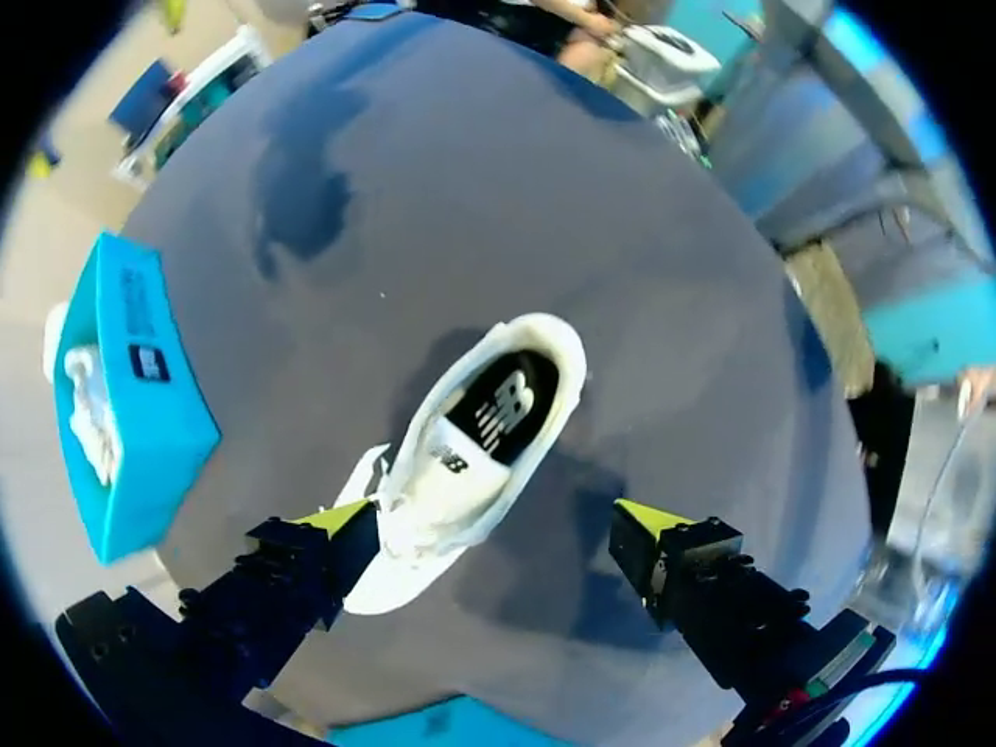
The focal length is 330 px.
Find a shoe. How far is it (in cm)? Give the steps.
Position in the image: (461, 476)
Edge pixels: (406, 432), (512, 505)
Size in the image = sqrt((512 - 406)^2 + (505 - 432)^2) = 129 px
Real size: about 7.4 cm
Distance from the camera = focal length * real size / size in the image = 330 * 7.4 / 129 = 18.9 cm
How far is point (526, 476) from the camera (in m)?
0.184
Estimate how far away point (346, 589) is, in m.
0.073
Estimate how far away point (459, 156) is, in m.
0.288
